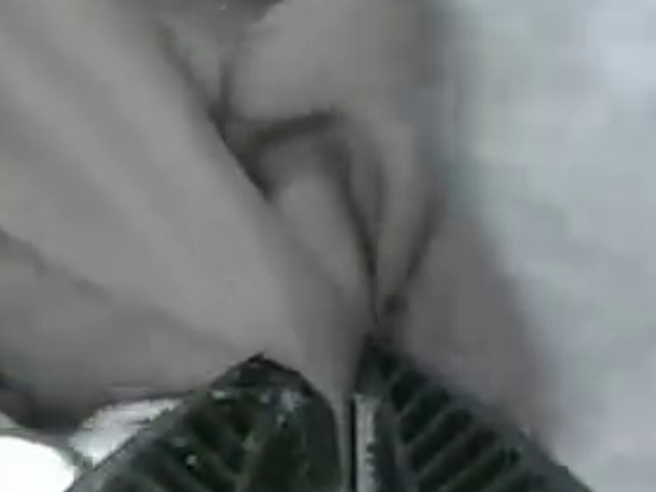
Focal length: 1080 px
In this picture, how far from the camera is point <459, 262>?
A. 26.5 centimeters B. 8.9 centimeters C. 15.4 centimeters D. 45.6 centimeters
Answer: C.
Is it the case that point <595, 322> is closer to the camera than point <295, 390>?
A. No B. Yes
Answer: A.
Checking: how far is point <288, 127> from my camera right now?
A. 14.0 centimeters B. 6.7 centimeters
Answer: A.
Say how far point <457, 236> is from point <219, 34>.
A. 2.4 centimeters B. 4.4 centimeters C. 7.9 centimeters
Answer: B.
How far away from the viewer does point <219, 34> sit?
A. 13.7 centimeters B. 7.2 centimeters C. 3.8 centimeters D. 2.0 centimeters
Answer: A.
